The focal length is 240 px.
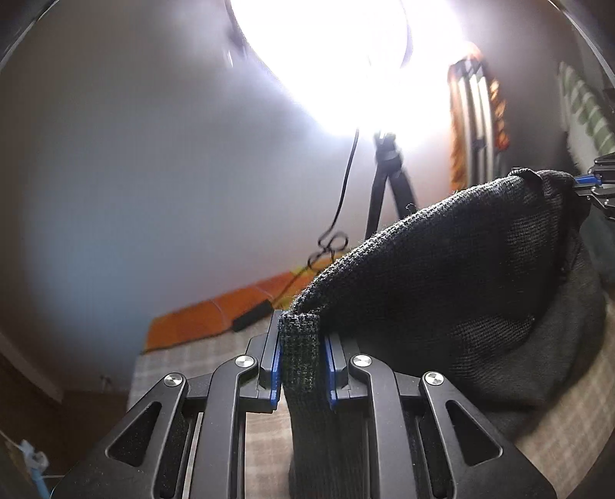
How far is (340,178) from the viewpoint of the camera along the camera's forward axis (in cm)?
28.9

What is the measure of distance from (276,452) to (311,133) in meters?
0.350

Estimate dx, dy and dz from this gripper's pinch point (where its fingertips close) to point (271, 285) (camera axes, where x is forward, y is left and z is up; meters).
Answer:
(0.238, 0.050, -0.013)

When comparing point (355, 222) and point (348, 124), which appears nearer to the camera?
point (348, 124)

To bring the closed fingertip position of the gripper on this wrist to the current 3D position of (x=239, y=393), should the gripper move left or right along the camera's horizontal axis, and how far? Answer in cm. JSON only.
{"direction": "left", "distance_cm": 2.0}

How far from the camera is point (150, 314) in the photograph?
36.3 centimetres

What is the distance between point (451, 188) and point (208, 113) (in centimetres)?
38.8

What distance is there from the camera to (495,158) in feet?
0.830

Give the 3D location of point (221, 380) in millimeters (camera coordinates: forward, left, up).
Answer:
(68, 28, -42)

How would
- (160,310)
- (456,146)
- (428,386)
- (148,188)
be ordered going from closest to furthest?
(428,386) < (148,188) < (456,146) < (160,310)

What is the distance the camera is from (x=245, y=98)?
21.2cm

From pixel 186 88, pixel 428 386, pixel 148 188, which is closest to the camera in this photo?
pixel 428 386

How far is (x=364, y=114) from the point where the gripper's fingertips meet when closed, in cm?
19.1

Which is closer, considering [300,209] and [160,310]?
[300,209]

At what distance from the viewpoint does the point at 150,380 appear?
0.280 m

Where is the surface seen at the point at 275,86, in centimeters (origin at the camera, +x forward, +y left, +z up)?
(21.1, 3.1, 18.6)

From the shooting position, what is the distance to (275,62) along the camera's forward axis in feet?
0.479

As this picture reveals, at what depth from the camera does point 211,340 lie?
32.3cm

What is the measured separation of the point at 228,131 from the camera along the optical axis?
0.232 m

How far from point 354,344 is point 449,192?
375 millimetres

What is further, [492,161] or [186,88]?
[492,161]

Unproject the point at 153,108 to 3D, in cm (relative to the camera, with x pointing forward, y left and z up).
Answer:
(19.2, 17.4, 17.0)

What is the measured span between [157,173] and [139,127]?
6.6cm

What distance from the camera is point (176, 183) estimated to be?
0.252m

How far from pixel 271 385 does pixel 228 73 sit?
280 millimetres

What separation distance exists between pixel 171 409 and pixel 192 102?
0.912 feet

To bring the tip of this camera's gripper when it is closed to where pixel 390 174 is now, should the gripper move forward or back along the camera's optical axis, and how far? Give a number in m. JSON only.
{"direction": "forward", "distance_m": 0.110}
